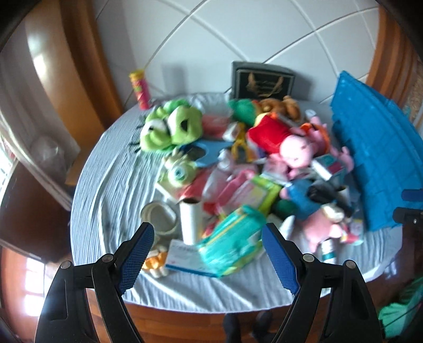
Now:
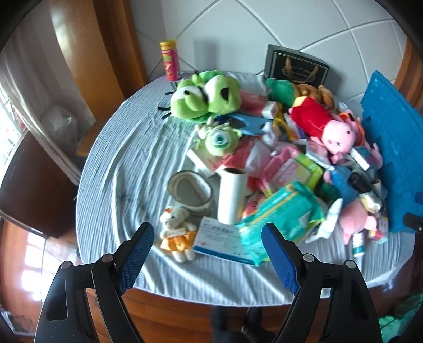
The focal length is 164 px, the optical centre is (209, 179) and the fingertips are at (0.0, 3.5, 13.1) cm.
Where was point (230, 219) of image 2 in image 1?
[193, 240]
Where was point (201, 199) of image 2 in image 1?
[169, 224]
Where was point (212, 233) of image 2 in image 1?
[179, 253]
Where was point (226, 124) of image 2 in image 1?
[184, 157]
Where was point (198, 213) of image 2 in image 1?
[167, 237]
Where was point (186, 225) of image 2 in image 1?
[158, 247]
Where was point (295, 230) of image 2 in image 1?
[246, 248]
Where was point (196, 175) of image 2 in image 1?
[163, 204]
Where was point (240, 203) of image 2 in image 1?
[199, 226]
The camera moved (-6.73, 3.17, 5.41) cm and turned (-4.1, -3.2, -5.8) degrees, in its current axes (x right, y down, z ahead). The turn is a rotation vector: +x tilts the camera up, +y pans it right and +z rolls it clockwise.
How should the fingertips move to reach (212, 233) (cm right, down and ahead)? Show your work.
In image 1: (179, 253)
Lens distortion: too large to triangulate
Depth ~ 29.7 cm
Right of the camera ~ 0.5 cm
Down from the camera ~ 10.2 cm
From the fingertips = (right, down, depth) - fingertips = (0.5, 10.2, 29.7) - (0.0, 3.5, 13.1) = (0.5, 6.7, 16.6) cm
Between the fingers? no
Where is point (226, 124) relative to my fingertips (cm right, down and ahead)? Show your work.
In image 1: (184, 157)
Lens distortion: small
Without the rotation = (184, 157) rotated by (4.1, 3.2, 5.8) degrees = (196, 143)
Shift in x = 196 - 226 = -30 px
Pixels from centre = 196 - 209 = -13 px
Depth = (focal length * move right - pixels from centre * move ahead) / shift = (164 * (-6.73) - (-13) * 5.41) / (-30) = (-1103.72 - (-70.33)) / (-30) = -1033.39 / (-30) = 34.4 cm
Right of the camera ~ 3.6 cm
Down from the camera ~ -12.1 cm
From the fingertips = (right, down, depth) - fingertips = (3.6, -12.1, 34.4) - (0.0, 3.5, 13.1) = (3.6, -15.6, 21.3) cm
Between the fingers? no
